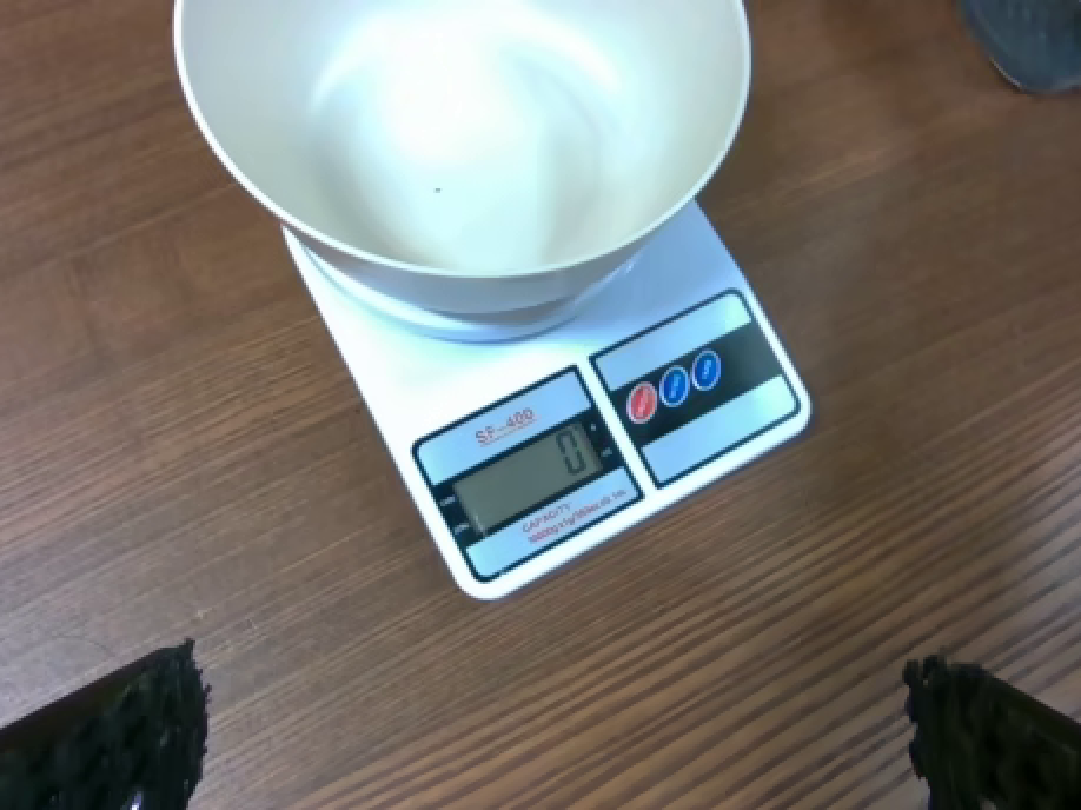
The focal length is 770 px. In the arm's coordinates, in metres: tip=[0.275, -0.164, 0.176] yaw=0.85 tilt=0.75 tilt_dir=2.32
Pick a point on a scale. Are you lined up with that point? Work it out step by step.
Scale: pixel (566, 413)
Where the gripper would land if it went straight down: (523, 668)
Error right in the image ~ 0.013 m
Error up in the image ~ 0.088 m
Image right, in the arm's axes = (cos(yaw), sin(yaw)) = (cos(0.85), sin(0.85)) = (0.660, 0.751)
Image up, in the arm's axes = (-sin(yaw), cos(yaw)) = (-0.751, 0.660)
Move = error right * image right + error up * image up = 0.013 * (0.660, 0.751) + 0.088 * (-0.751, 0.660) = (-0.058, 0.068) m
New position = tip + move = (0.275, -0.164) + (-0.058, 0.068) = (0.217, -0.096) m
Length of the move = sqrt((-0.058)**2 + 0.068**2) = 0.089 m
Lined up (within 0.02 m)? 0.089 >= 0.02, so no
